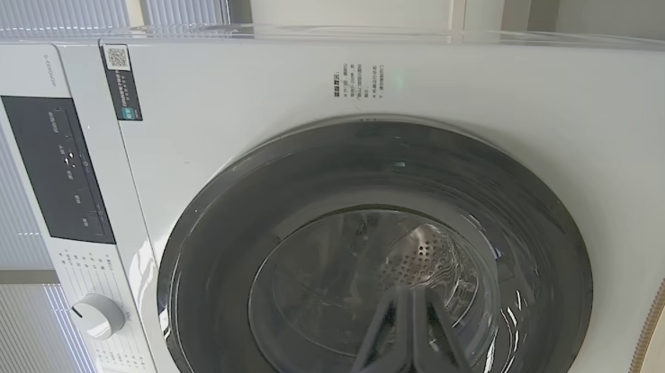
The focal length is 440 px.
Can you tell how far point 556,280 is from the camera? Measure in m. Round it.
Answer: roughly 0.43 m
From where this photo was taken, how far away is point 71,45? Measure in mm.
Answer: roughly 427 mm
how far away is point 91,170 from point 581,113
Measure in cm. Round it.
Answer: roughly 47 cm
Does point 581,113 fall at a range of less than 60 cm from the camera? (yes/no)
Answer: yes
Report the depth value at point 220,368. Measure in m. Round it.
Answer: roughly 0.51 m
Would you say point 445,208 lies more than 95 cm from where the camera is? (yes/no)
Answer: no
